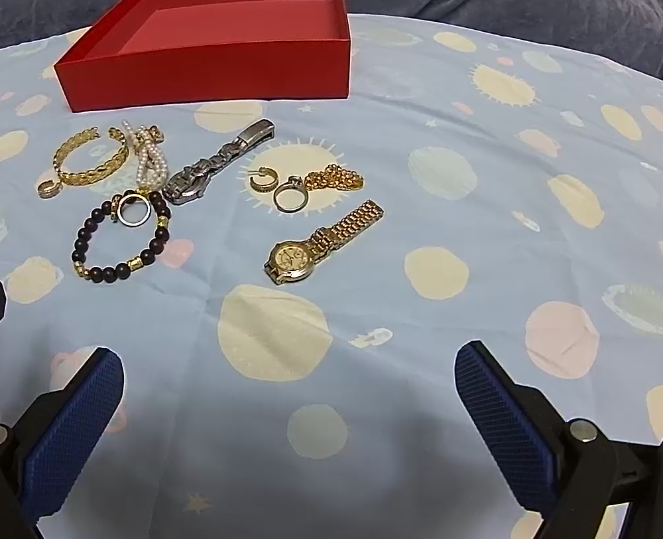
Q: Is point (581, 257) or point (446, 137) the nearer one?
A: point (581, 257)
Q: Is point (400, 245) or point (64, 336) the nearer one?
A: point (64, 336)
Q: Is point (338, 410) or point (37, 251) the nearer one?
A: point (338, 410)
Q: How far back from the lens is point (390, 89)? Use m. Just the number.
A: 0.304
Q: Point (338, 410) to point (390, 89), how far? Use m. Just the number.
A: 0.249
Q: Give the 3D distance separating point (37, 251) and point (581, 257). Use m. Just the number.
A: 0.334
